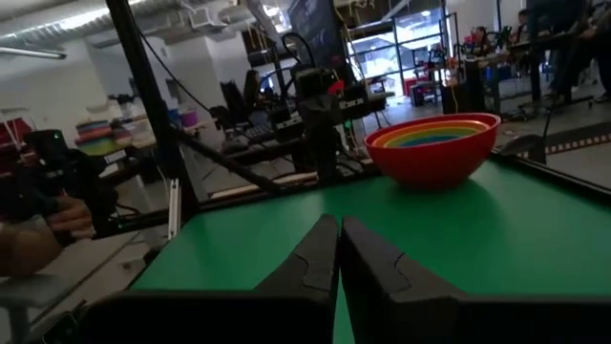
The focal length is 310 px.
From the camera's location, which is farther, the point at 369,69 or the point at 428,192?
the point at 369,69

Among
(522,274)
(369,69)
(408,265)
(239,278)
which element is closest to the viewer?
(408,265)

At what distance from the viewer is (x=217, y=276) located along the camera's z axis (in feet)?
1.541

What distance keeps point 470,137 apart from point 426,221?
156mm

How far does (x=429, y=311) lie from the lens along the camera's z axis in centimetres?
4.4

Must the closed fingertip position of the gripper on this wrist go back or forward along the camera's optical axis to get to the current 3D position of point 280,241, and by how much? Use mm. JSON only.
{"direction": "forward", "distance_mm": 429}

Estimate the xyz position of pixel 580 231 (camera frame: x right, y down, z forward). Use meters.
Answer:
(0.332, 0.070, 0.374)

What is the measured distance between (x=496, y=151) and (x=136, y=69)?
32.10 inches

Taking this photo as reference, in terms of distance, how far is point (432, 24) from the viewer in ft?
15.963

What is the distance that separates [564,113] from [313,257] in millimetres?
4806

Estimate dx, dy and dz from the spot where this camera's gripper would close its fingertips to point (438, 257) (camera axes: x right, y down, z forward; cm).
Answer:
(15.5, 8.7, 28.3)

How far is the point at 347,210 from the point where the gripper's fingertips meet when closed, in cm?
49.2

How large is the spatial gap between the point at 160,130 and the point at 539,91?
4.707 metres

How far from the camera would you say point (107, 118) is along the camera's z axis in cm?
228.5

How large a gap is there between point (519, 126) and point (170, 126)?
12.962ft

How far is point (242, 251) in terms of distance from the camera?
532 mm

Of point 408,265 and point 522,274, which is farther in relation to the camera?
point 522,274

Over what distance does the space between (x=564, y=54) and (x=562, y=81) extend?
0.304 metres

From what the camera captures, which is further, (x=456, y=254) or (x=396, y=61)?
(x=396, y=61)

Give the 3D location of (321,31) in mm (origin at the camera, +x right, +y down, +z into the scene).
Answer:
(53, -560, 1218)

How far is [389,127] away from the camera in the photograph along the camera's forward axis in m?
0.728

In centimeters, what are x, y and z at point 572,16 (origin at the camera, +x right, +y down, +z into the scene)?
(295.6, -175.4, 344.7)

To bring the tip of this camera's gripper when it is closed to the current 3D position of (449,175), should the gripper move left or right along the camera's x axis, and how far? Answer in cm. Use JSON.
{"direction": "right", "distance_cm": 24.0}

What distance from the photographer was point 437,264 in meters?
0.380

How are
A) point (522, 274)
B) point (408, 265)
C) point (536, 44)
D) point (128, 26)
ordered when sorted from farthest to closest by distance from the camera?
1. point (536, 44)
2. point (128, 26)
3. point (522, 274)
4. point (408, 265)

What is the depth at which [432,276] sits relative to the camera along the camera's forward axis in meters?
0.064

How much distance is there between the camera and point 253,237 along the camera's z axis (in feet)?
1.895
